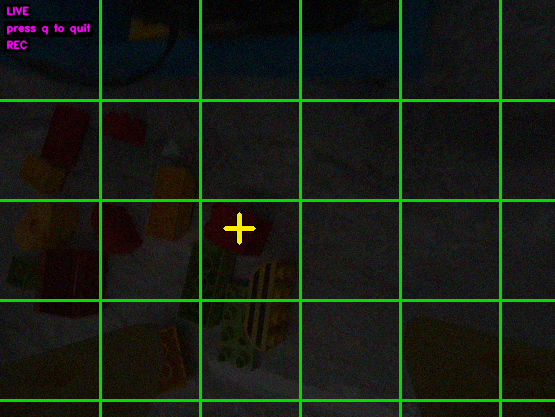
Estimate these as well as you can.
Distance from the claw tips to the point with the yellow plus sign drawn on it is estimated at 6.4in.
